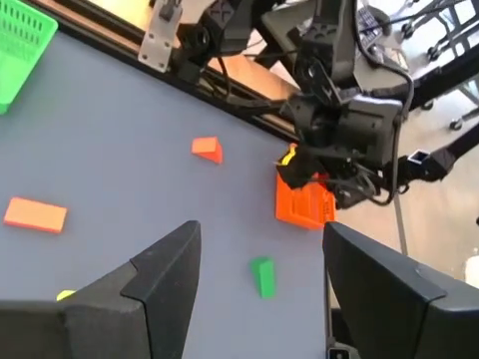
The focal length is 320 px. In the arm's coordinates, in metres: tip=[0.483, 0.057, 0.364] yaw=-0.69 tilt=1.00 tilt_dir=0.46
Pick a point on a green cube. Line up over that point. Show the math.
Green cube: at (262, 264)
Going straight down, the gripper lands at: (76, 329)
Gap right in the picture ≈ 0.258 m
Gap up in the picture ≈ 0.110 m
Picture right, in the arm's axes = (cos(yaw), sin(yaw)) = (cos(-0.69), sin(-0.69)) = (0.771, -0.637)
Picture up, in the arm's axes = (-sin(yaw), cos(yaw)) = (0.637, 0.771)
Move = gap right × picture right + gap up × picture up = 0.258 × (0.771, -0.637) + 0.110 × (0.637, 0.771) = (0.269, -0.080) m
New position = tip + move = (0.483, 0.057) + (0.269, -0.080) = (0.752, -0.023) m
Length of the move = √(0.269² + (-0.080)²) = 0.281 m
Already lined up (within 0.02 m)? 0.281 ≥ 0.02, so no
